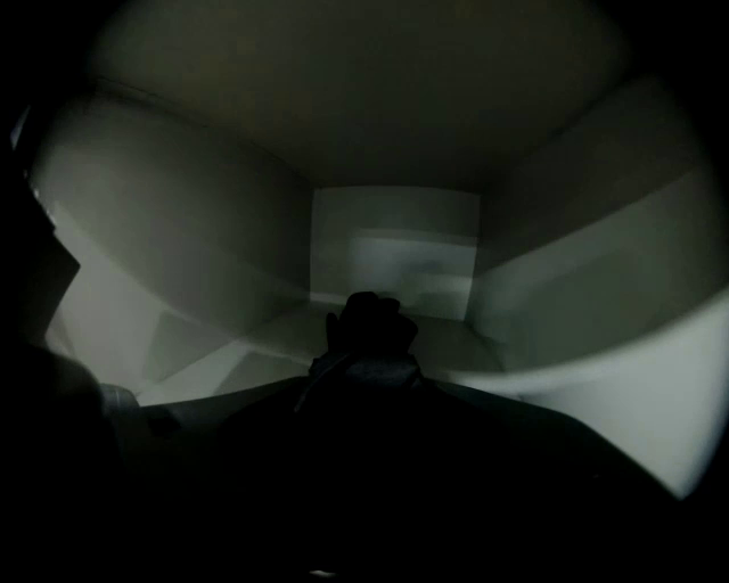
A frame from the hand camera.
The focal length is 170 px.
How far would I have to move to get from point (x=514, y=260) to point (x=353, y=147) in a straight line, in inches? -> Just about 9 in.
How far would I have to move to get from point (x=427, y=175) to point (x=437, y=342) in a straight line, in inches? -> Just about 10 in.
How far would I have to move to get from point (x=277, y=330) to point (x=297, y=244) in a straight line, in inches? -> Just about 6 in.
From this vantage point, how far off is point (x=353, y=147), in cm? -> It's about 17 cm away.
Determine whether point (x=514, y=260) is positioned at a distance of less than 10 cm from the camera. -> Nope
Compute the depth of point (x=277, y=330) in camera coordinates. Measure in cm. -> 23 cm from the camera.
